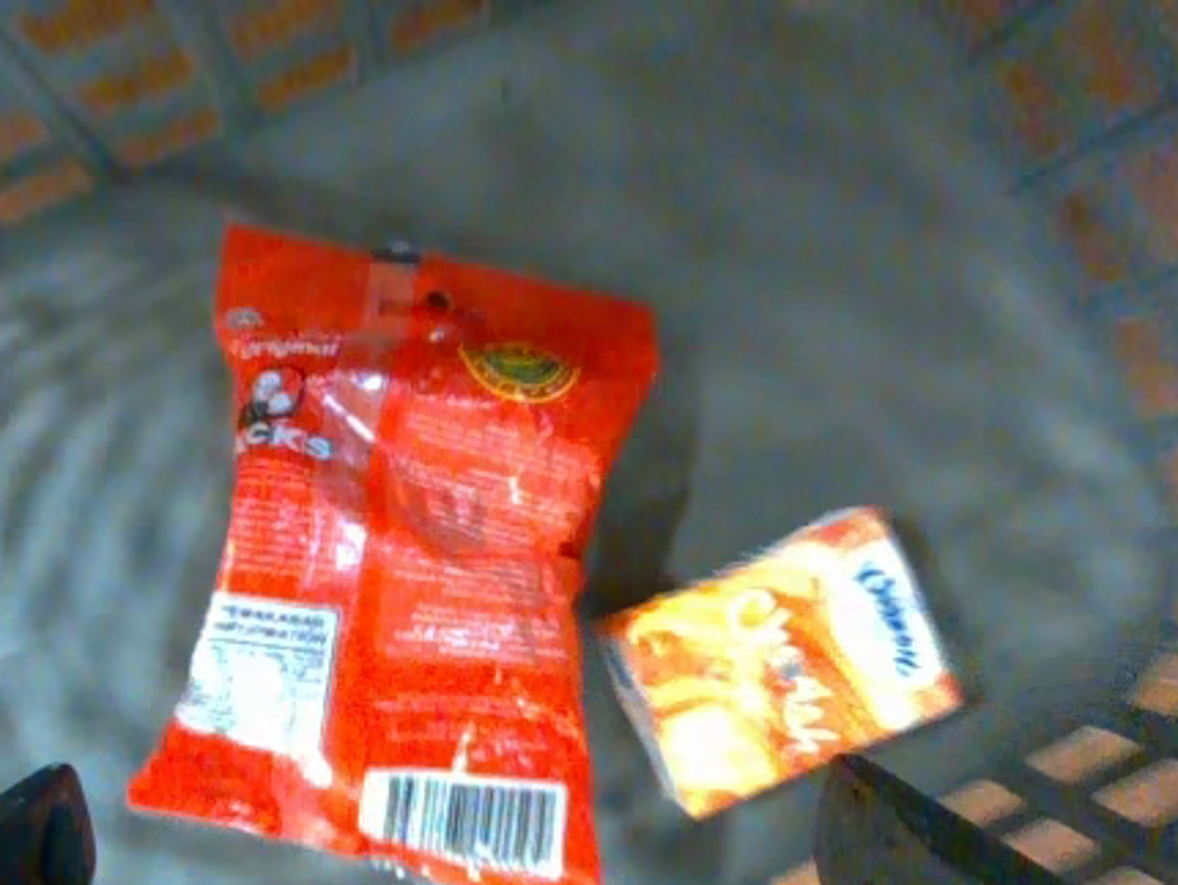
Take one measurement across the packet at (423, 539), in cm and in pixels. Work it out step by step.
Actual span ~ 14.1 cm
Opposite edges: (369, 855), (471, 267)
Apparent span = sqrt((471 - 369)**2 + (855 - 267)**2) = 597 px
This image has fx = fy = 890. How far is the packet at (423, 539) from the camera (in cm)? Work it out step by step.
Distance from the camera = focal length * actual span / apparent span = 890 * 14.1 / 597 = 21.0 cm
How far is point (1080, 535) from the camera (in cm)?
24.1
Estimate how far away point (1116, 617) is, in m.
0.24
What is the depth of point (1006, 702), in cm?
23.9
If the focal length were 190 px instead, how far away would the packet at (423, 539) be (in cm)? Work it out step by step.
Distance from the camera = focal length * actual span / apparent span = 190 * 14.1 / 597 = 4.5 cm
